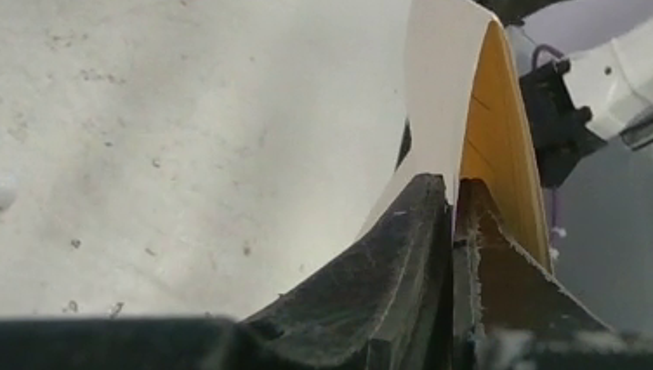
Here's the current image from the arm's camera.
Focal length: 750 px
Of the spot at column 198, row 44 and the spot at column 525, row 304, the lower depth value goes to the spot at column 525, row 304.
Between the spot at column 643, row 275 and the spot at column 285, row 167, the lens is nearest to the spot at column 285, row 167.
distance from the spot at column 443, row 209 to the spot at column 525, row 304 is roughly 51 mm
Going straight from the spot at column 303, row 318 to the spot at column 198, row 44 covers 530 mm.
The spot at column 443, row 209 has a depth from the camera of 133 mm.
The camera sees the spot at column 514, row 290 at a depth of 87 mm.
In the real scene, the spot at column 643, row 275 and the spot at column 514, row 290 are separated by 808 mm, point to point.
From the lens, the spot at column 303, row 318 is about 83 mm away.
